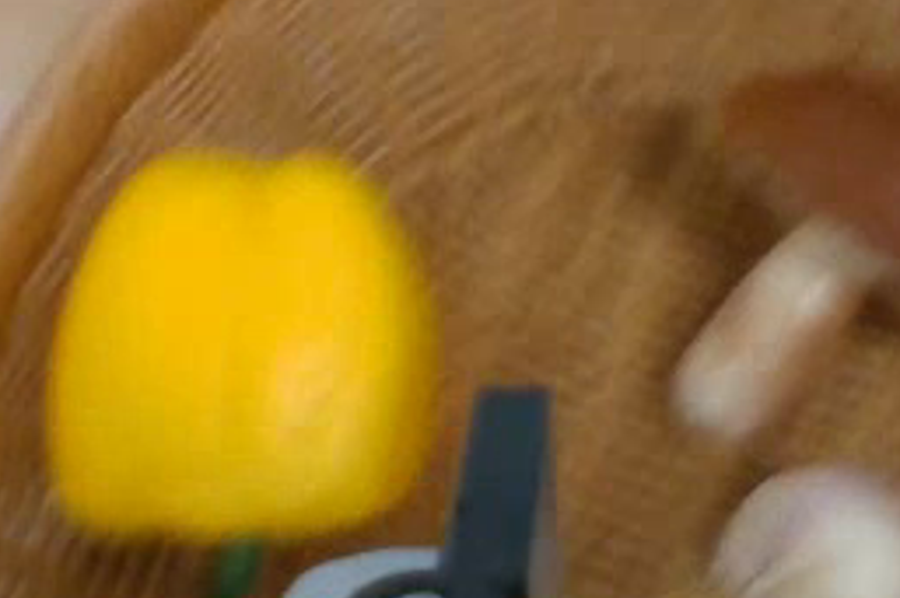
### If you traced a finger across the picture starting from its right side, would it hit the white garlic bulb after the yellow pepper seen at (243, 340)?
no

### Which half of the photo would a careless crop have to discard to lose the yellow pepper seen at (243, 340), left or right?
left

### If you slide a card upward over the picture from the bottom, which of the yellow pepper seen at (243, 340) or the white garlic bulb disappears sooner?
the white garlic bulb

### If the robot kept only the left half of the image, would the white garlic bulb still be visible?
no

